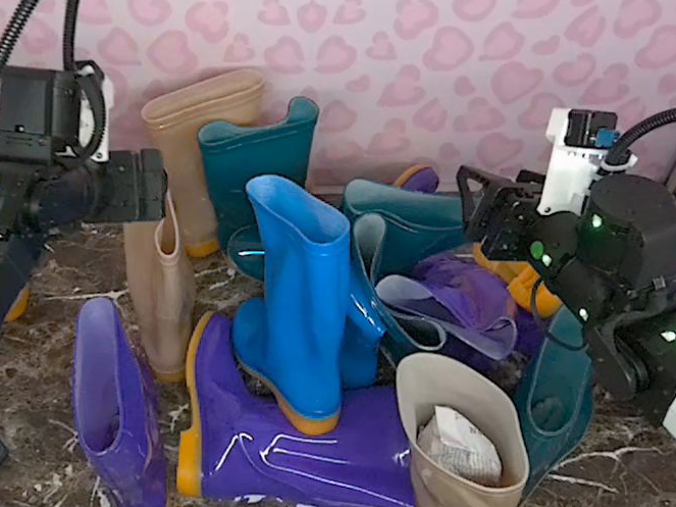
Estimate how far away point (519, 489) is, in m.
0.64
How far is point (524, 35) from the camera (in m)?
1.06
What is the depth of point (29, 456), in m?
0.95
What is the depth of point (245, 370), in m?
0.96
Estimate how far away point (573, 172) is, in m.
0.65
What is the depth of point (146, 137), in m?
0.98
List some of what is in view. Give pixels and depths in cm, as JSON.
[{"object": "purple boot lying centre", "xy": [236, 445], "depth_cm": 87.7}, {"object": "beige boot with paper stuffing", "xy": [465, 420], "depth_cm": 74.7}, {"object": "blue boot upright", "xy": [309, 337], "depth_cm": 81.0}, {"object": "teal boot standing at back", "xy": [235, 154], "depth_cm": 94.2}]
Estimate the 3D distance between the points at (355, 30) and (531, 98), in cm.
29.8
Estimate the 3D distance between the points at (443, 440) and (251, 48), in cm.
61.8
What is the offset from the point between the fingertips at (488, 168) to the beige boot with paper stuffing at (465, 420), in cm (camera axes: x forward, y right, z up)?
-0.1, -2.3, -24.7
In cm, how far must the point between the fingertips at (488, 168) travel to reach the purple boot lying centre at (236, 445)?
41.6
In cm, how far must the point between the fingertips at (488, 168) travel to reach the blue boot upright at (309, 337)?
25.1
